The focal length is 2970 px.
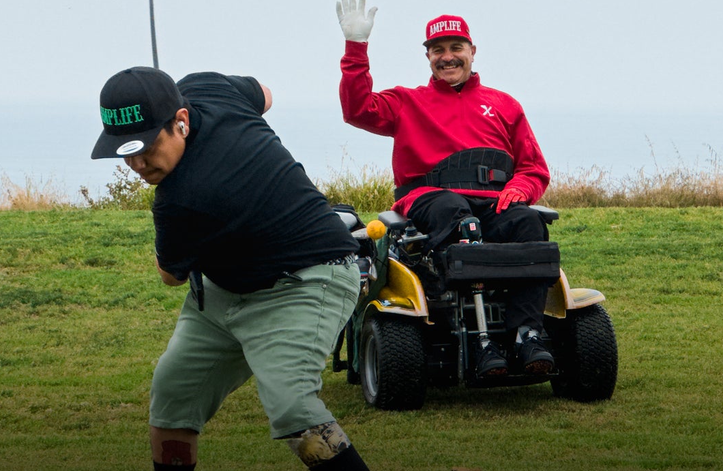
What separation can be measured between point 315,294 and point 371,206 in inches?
1053

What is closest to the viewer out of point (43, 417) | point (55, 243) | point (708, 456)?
point (708, 456)

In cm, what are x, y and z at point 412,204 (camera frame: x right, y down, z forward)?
(28, -17, 1640)

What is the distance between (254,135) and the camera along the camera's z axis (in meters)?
9.41

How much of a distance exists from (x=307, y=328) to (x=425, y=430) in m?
5.80

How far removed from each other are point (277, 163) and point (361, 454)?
14.5ft

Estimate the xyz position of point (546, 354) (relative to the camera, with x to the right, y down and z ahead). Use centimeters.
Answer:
(95, 61, 1535)

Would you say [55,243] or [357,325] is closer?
[357,325]

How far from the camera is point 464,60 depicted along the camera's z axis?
16654mm

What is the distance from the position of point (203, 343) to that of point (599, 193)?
28.7 meters

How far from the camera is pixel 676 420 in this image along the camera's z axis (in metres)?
15.2

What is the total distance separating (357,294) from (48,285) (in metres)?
17.3

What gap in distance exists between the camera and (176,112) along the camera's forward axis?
352 inches

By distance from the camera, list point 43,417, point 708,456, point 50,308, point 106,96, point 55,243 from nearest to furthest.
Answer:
point 106,96 < point 708,456 < point 43,417 < point 50,308 < point 55,243

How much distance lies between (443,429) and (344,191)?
72.9ft

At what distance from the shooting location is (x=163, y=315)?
78.9 ft

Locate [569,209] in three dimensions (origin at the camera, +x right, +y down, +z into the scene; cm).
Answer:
(247, -31, 3541)

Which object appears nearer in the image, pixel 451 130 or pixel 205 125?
pixel 205 125

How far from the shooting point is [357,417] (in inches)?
622

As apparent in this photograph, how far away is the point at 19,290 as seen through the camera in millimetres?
26066

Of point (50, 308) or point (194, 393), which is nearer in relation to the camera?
point (194, 393)

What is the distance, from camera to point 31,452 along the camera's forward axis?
1399 centimetres

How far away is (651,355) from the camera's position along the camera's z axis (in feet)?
64.0
